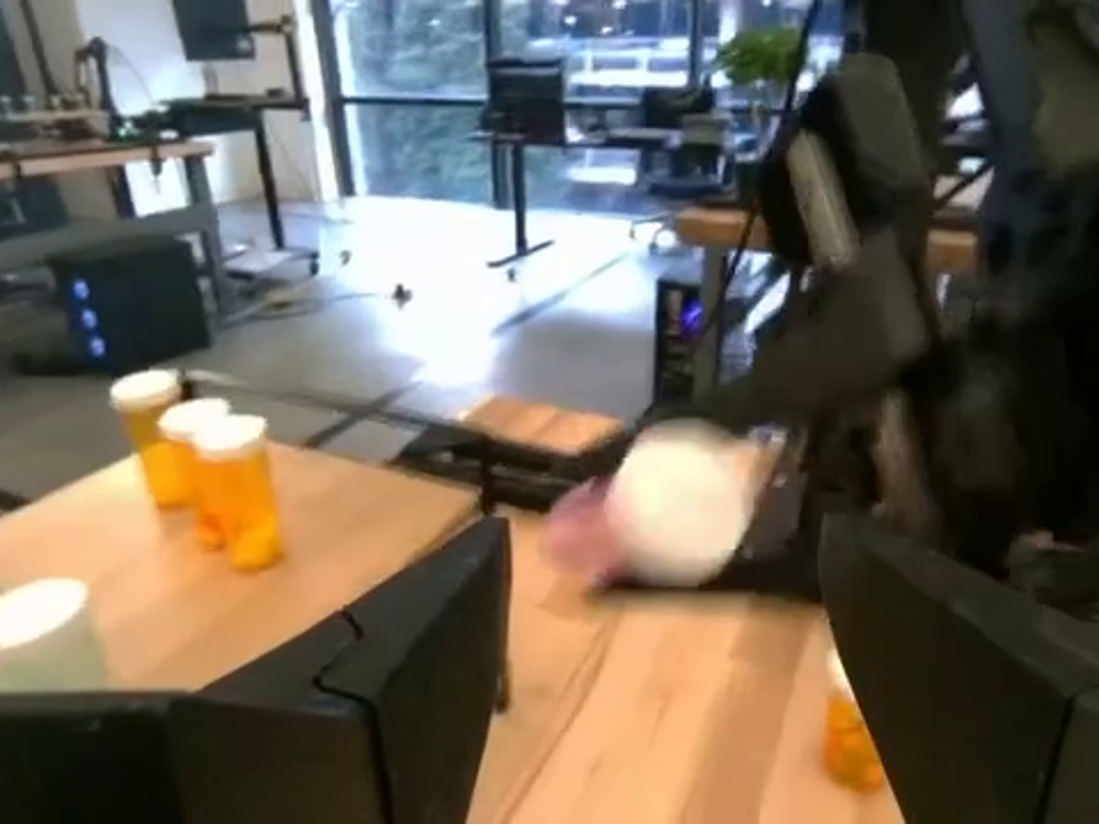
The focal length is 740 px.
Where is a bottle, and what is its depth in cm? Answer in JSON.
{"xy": [230, 442], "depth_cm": 28.7}
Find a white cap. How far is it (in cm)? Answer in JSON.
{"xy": [143, 390], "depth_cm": 33.1}
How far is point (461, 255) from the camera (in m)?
4.40
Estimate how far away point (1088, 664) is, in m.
0.06
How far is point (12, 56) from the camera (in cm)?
281.5
